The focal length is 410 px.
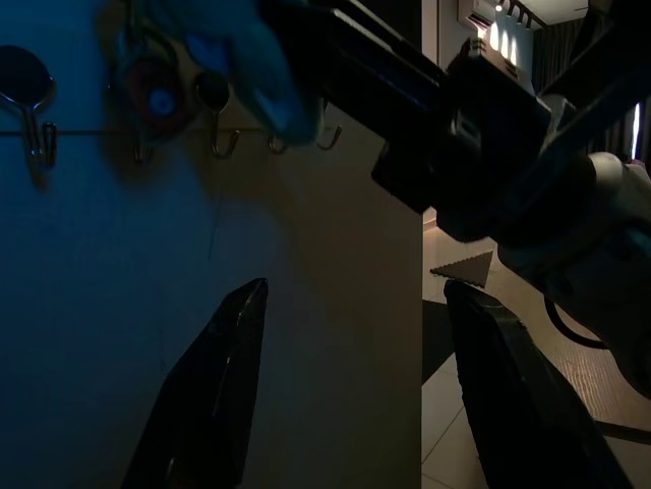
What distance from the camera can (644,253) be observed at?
0.142 m

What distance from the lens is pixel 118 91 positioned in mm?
172

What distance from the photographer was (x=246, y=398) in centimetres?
8.5

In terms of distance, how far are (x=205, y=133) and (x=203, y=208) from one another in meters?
0.039

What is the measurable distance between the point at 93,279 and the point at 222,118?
3.98 inches

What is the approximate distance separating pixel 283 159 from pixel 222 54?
0.122 meters

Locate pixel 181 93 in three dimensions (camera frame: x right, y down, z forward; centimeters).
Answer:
(-6.4, -6.8, 18.0)

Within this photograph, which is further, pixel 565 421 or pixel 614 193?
pixel 614 193

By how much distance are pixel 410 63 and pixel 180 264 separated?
0.502ft

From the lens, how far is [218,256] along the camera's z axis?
23.1 centimetres

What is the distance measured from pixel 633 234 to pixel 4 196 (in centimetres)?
23.5

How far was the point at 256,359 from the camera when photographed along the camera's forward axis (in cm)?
9.7

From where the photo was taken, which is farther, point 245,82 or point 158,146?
point 158,146

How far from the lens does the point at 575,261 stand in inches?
6.13

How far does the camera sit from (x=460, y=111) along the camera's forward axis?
12.5 centimetres

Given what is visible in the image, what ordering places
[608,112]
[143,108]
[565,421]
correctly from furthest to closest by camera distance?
[143,108] > [608,112] > [565,421]

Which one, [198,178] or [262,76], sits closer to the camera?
[262,76]

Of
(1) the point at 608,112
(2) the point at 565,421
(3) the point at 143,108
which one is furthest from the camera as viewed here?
(3) the point at 143,108

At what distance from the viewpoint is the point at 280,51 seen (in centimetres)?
12.1

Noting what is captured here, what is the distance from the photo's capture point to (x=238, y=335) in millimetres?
83

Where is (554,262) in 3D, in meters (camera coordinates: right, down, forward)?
(0.090, 0.006, 0.159)

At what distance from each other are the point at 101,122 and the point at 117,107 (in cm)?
1.0

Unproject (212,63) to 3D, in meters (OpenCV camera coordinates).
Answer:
(-0.036, -0.058, 0.129)
